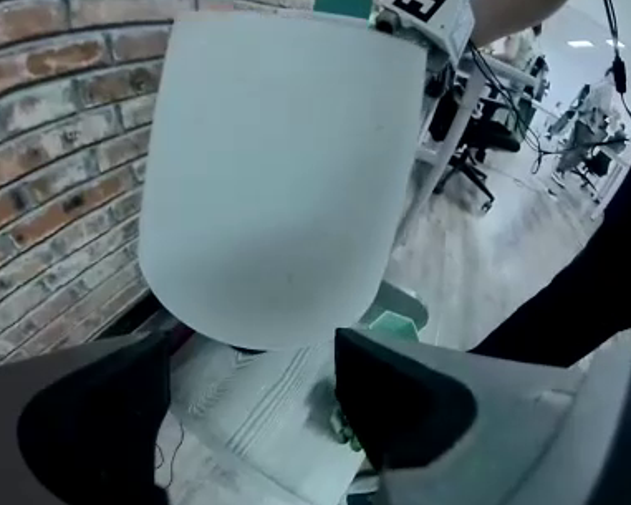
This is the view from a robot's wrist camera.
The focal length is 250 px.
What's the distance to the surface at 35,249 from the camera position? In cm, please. Around 25.4 cm.
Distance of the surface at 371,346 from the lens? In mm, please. Around 84 mm.
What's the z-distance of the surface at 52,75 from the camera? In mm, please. Around 160 mm.
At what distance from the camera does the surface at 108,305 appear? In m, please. Around 0.474 m.
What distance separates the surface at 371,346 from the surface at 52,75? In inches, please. Around 17.1 in.
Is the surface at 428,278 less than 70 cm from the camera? Nope.
